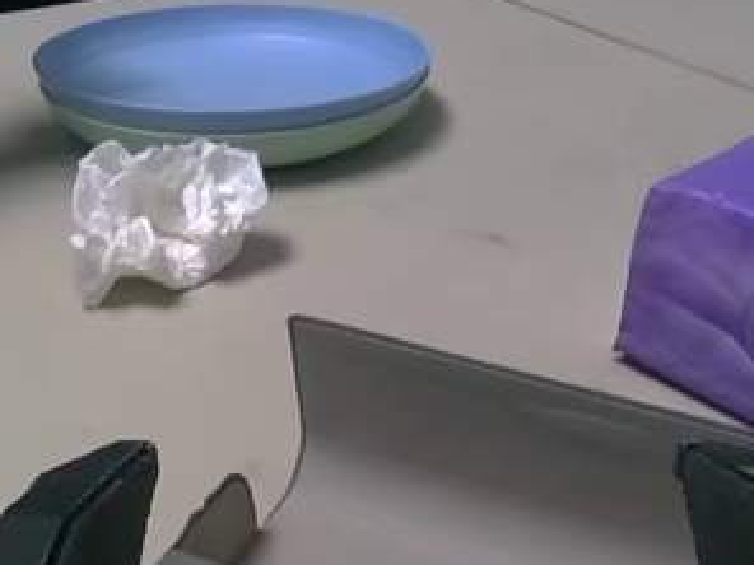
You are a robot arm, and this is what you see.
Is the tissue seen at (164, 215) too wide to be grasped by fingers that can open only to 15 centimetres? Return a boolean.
False
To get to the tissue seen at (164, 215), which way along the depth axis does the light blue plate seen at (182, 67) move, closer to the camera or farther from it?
Closer.
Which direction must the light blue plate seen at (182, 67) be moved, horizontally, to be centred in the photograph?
Right.
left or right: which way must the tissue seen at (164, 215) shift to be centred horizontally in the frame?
Right.
